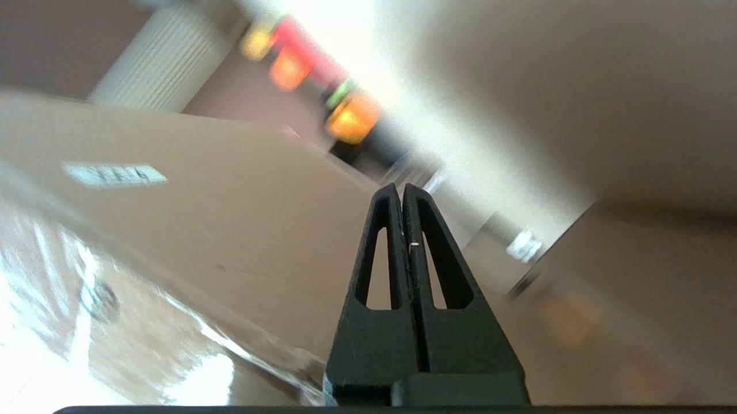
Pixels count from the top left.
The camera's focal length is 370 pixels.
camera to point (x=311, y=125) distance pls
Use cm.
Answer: Around 126.7 cm
